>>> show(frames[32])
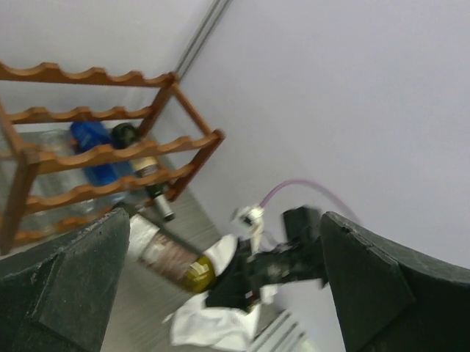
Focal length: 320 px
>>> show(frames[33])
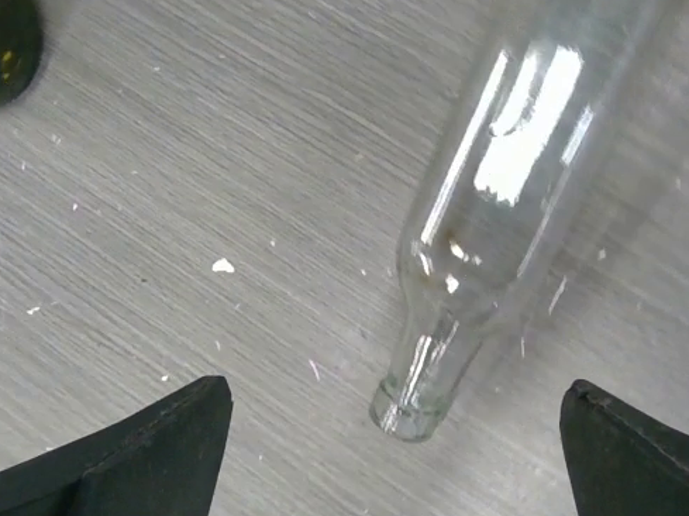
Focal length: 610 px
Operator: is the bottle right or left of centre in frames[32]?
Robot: left
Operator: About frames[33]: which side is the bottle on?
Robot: right
